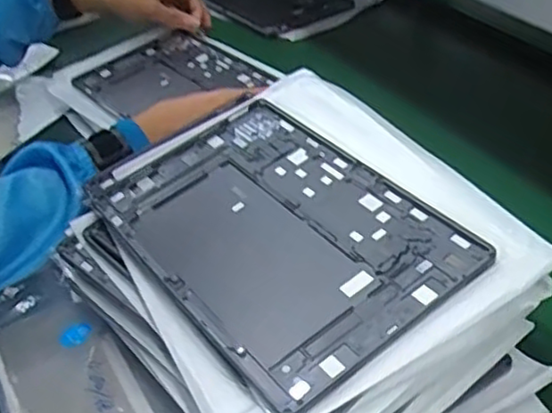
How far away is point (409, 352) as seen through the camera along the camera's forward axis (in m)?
0.386

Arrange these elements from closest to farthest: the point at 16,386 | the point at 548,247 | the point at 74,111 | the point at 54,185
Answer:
the point at 548,247, the point at 16,386, the point at 54,185, the point at 74,111

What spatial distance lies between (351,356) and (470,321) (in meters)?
0.073

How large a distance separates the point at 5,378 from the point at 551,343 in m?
0.411

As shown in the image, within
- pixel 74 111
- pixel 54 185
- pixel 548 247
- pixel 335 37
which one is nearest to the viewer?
pixel 548 247

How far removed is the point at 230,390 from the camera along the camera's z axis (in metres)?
0.389

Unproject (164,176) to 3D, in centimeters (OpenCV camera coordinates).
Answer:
(-8.7, -2.3, 53.4)

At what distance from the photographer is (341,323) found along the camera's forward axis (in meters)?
0.400

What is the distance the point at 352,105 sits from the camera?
541mm

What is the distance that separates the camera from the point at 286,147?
1.743 ft

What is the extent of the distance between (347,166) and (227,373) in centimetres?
18.5

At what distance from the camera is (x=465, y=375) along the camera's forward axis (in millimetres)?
413

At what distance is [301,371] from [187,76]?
52.0 cm

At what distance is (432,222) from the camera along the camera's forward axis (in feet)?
1.461

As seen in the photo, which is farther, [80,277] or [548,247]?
[80,277]

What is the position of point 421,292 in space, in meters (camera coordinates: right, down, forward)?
(0.088, 0.052, 0.409)

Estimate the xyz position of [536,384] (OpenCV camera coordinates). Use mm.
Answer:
(174, 119, 445)

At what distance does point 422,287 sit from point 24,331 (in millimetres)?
337

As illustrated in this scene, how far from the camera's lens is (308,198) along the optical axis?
0.488m

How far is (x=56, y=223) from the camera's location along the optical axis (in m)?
0.606

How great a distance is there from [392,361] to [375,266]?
0.227ft

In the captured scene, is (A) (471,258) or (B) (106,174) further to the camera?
(B) (106,174)

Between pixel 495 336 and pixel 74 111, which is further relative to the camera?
pixel 74 111
